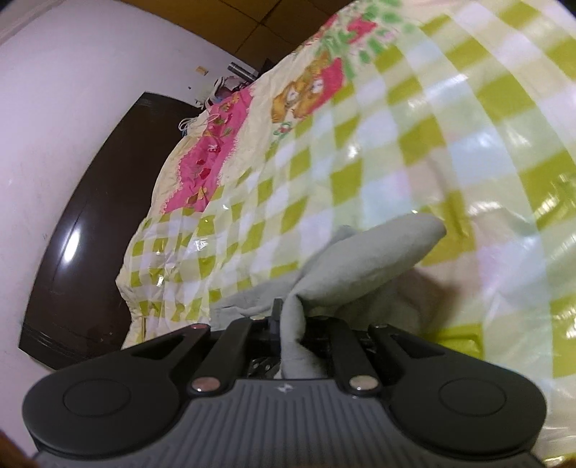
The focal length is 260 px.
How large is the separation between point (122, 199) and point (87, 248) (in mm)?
276

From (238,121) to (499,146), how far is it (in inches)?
41.57

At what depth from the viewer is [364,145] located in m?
0.315

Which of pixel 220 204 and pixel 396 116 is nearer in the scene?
pixel 396 116

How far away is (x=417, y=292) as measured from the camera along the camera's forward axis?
196 millimetres

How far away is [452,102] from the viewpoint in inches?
8.37

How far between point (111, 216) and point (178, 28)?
1880mm

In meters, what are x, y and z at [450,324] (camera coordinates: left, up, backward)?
(-0.124, -0.060, -0.162)

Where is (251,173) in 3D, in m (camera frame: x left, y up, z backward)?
(0.073, 0.167, -0.629)

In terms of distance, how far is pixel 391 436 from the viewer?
0.039 meters

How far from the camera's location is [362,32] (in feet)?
1.485

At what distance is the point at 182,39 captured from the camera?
5.449 ft

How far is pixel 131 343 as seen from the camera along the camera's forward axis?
82.5 cm

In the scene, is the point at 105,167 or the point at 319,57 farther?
the point at 105,167

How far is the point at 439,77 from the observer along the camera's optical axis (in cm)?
23.5

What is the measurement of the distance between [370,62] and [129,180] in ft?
3.747

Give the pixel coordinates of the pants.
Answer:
(367, 252)

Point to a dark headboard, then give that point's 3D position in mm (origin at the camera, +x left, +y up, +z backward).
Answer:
[83,234], at (864, 36, -933)
